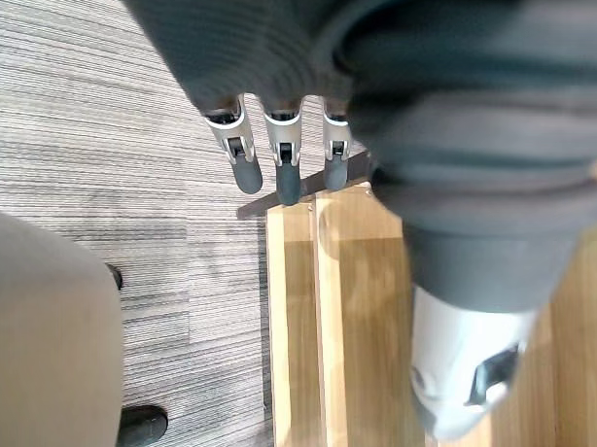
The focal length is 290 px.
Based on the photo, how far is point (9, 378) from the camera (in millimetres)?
118

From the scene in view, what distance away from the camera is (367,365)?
0.368 m

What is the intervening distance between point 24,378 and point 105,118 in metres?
0.513

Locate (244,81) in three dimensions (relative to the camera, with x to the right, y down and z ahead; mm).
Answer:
(-14, -36, 77)

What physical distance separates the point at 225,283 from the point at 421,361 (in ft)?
1.816

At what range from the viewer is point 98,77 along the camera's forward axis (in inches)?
20.55

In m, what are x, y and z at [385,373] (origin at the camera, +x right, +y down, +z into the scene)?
(0.116, 0.199, 0.380)

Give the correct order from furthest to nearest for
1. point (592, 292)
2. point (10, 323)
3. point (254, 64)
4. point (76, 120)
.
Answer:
point (76, 120)
point (592, 292)
point (10, 323)
point (254, 64)

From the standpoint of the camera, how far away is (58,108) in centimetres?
49.4

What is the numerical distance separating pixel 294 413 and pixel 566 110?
60.7 centimetres

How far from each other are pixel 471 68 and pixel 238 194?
23.33 inches

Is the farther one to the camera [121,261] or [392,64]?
[121,261]

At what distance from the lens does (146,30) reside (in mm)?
66

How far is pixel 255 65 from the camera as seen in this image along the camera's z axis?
0.232 ft

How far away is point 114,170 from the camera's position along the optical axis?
517 mm

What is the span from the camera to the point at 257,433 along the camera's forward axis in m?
0.603

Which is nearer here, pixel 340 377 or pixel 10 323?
pixel 10 323

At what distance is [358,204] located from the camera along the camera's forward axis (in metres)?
0.367

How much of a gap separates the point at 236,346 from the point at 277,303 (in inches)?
5.88

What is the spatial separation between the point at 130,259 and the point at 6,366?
430 mm

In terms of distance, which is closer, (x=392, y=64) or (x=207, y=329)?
(x=392, y=64)

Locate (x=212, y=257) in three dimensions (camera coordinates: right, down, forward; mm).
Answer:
(-168, 66, 580)

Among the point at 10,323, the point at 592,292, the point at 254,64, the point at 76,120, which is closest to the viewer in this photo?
the point at 254,64
